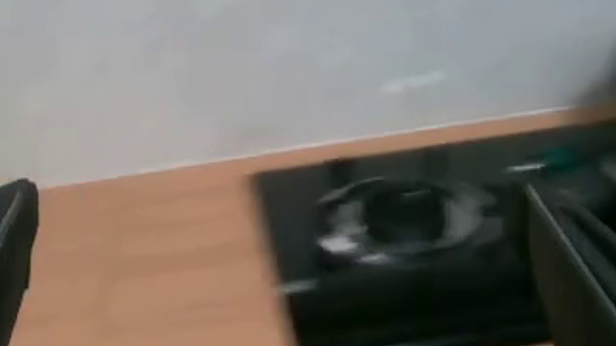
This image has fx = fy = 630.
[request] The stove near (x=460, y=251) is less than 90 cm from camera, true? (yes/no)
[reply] yes
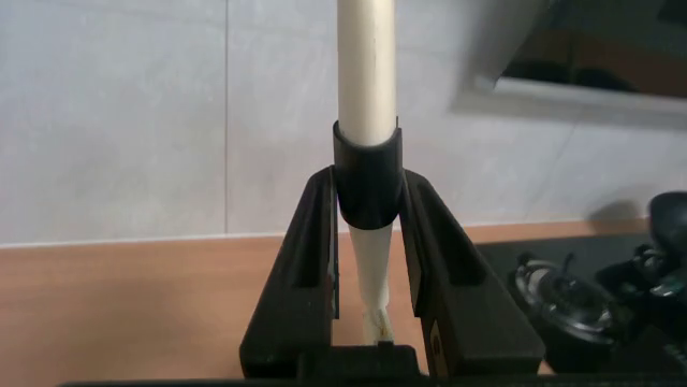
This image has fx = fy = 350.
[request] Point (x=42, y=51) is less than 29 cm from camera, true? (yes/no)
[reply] no
